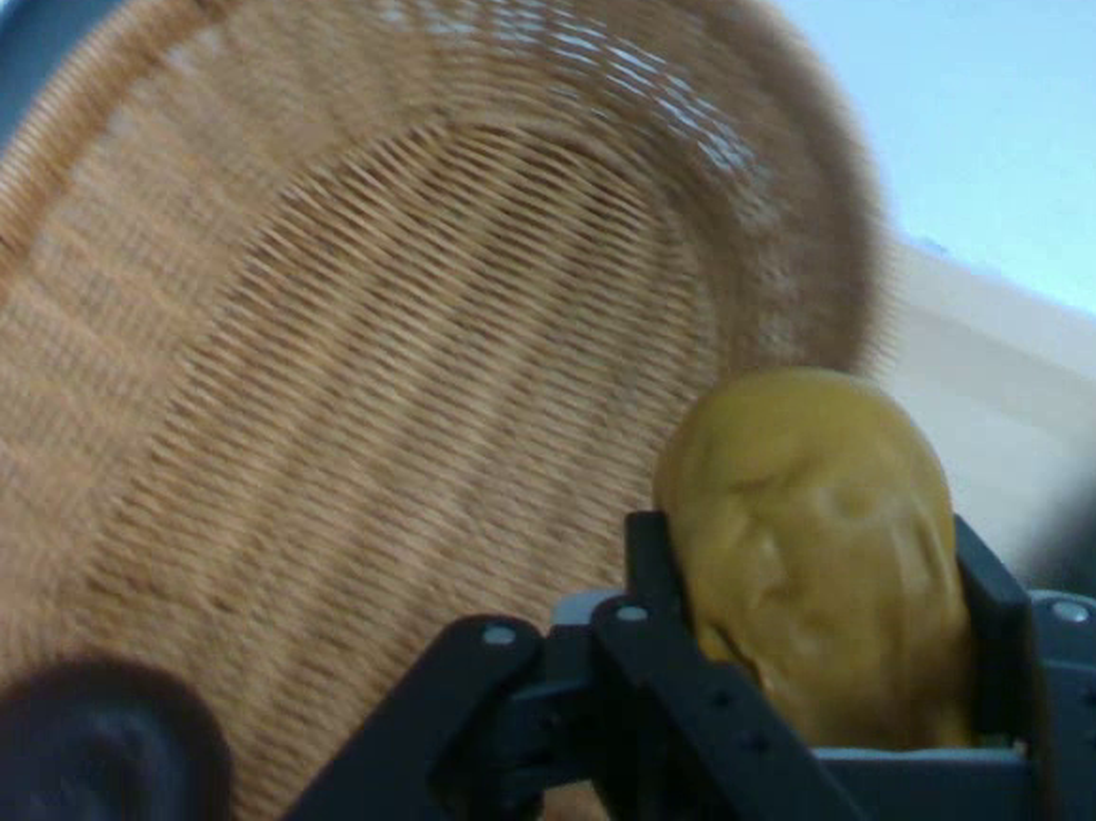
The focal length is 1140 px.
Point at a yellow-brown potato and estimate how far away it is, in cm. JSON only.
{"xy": [803, 490], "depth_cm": 15.1}
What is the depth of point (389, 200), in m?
0.40
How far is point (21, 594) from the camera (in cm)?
36.5
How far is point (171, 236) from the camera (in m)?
0.39
